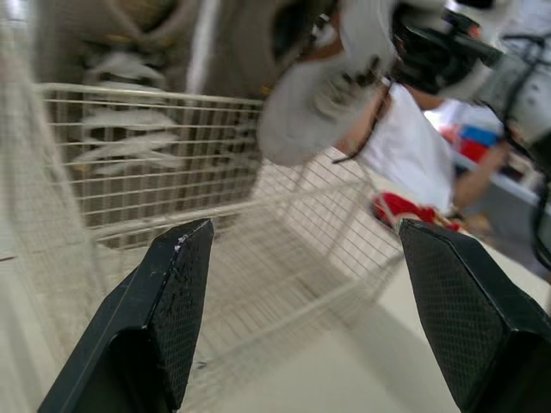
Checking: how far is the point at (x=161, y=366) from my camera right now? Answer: 0.062 m
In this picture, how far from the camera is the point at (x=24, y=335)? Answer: 0.240 m
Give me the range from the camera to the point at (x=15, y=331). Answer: 0.240 m
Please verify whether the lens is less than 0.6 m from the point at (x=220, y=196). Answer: Yes
